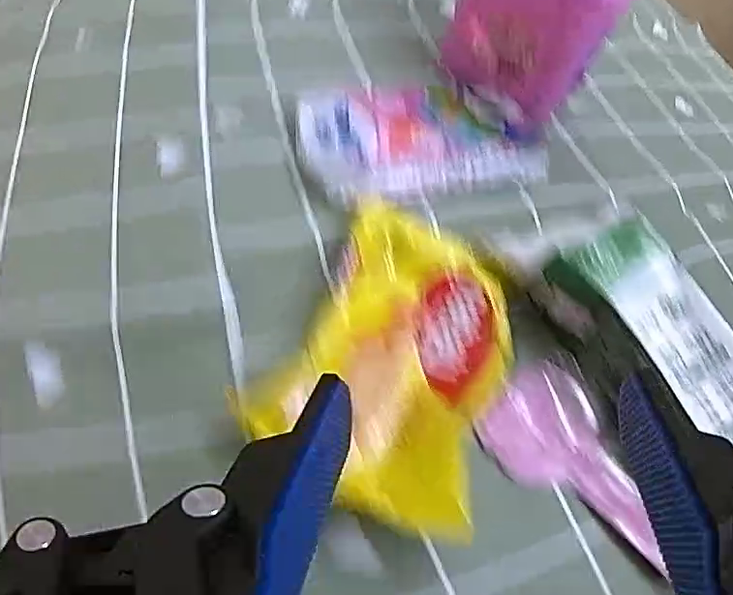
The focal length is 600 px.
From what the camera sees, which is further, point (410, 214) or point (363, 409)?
point (410, 214)

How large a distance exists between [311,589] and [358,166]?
6.50 inches

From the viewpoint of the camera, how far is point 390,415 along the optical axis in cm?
17.7

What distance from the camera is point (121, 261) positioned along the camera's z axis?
209 mm

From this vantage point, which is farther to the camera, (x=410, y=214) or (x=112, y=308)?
(x=410, y=214)

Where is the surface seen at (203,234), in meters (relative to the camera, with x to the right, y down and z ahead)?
(-0.063, -0.023, 0.222)

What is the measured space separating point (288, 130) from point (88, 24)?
0.142 metres

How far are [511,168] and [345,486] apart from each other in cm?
17.7

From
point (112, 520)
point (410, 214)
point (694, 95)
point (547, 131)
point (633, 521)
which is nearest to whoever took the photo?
point (112, 520)

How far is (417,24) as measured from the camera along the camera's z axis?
13.13 inches

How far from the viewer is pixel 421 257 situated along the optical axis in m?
0.215

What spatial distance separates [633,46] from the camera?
1.254ft

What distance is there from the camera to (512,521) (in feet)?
0.600

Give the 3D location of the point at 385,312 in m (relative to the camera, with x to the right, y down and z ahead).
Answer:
(0.006, 0.005, 0.198)

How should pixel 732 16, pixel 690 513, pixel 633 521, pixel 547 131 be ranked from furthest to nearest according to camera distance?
pixel 732 16, pixel 547 131, pixel 633 521, pixel 690 513

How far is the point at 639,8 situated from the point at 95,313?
471 mm

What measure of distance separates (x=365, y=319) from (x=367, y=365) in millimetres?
17

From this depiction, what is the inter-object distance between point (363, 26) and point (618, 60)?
0.183 m

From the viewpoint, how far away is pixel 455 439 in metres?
0.177

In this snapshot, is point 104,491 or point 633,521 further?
point 633,521

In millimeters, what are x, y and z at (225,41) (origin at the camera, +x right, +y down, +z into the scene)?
(-79, -131, 288)

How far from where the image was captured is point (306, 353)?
8.05 inches

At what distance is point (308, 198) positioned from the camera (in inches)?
9.52
